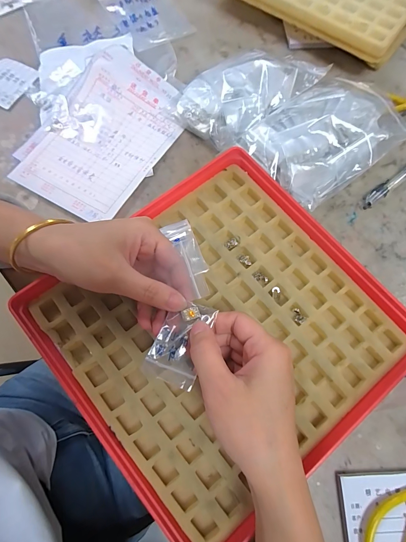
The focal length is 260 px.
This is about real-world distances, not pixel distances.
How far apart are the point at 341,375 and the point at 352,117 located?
27.8 centimetres

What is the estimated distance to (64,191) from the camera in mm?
316

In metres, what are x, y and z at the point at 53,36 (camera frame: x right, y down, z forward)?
(-0.198, -0.301, 0.425)

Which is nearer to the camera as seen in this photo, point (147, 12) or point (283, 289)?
point (283, 289)

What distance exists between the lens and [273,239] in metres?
0.274

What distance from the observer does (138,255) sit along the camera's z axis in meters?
0.216

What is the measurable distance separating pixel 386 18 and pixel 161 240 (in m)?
0.410

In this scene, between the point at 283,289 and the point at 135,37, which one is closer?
the point at 283,289

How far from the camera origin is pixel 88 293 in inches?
9.99

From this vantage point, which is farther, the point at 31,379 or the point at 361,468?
the point at 31,379

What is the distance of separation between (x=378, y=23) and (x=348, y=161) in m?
0.193

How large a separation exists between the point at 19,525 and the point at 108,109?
0.422 metres

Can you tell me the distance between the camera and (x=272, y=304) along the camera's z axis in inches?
9.71

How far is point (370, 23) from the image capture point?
1.181 ft

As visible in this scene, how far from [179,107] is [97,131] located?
0.328ft

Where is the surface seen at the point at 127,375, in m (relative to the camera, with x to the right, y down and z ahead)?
(-0.068, 0.100, 0.232)

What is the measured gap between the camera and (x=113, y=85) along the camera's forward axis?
364mm

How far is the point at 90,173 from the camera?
32.5 cm

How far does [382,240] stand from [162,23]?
0.417m

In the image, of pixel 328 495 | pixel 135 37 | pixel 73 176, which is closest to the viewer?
pixel 328 495

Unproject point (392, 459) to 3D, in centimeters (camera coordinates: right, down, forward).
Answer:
(17.4, 17.5, 20.6)

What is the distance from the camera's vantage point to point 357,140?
307 millimetres

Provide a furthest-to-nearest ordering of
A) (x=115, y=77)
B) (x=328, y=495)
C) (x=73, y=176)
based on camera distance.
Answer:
1. (x=115, y=77)
2. (x=73, y=176)
3. (x=328, y=495)
